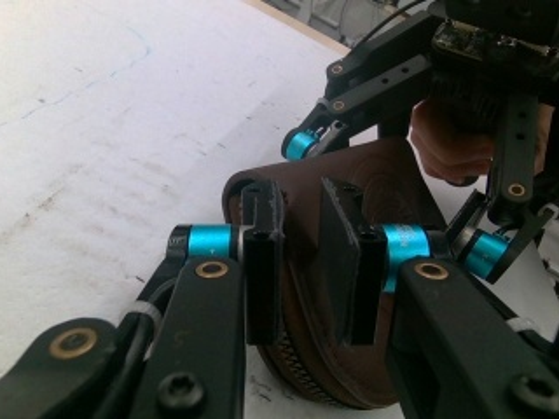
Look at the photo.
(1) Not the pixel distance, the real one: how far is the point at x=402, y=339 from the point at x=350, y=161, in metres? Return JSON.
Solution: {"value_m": 0.091}
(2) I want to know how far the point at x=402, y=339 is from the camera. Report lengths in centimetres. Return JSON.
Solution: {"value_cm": 7.3}
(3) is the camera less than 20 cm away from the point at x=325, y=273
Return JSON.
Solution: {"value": true}
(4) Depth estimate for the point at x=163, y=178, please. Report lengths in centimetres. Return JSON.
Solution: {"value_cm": 17.1}
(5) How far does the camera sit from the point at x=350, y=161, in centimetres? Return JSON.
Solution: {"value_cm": 15.2}
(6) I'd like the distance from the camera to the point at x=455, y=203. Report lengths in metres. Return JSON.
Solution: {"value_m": 0.276}
